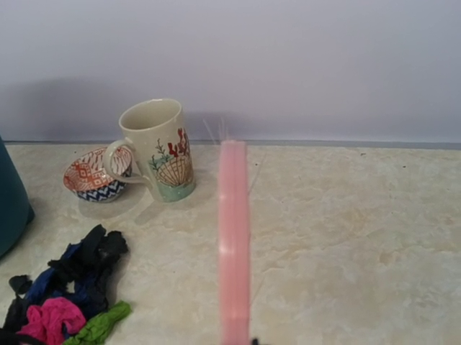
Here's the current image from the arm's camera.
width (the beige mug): 12.4 cm
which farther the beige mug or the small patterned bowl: The small patterned bowl
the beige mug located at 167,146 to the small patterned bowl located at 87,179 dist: 19.7 cm
